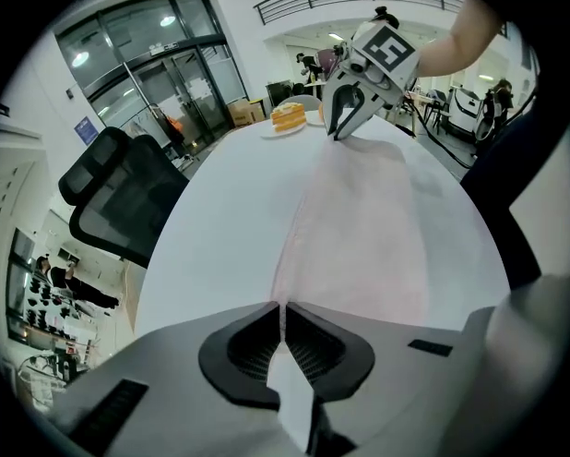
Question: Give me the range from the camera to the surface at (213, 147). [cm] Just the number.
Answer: 279.9

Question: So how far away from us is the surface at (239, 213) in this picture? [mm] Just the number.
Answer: 234

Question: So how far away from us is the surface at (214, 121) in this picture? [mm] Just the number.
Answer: 2857

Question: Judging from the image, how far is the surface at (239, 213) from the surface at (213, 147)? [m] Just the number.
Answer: 3.570

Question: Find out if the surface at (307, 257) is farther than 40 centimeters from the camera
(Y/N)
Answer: N

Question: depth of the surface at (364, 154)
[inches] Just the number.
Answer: 8.4

